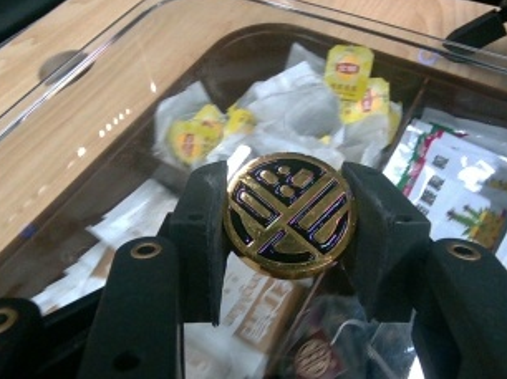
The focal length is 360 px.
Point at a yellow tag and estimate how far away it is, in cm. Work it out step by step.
Location: (352, 58)
Endpoints: (341, 97), (353, 46)
Size in pixels = sqrt((353 - 341)^2 + (97 - 46)^2) = 52 px
Physical size: about 3.2 cm
Depth = focal length * physical size / size in pixels = 360 * 3.2 / 52 = 22.2 cm
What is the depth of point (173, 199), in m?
0.212
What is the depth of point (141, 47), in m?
0.341
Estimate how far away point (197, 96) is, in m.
0.219
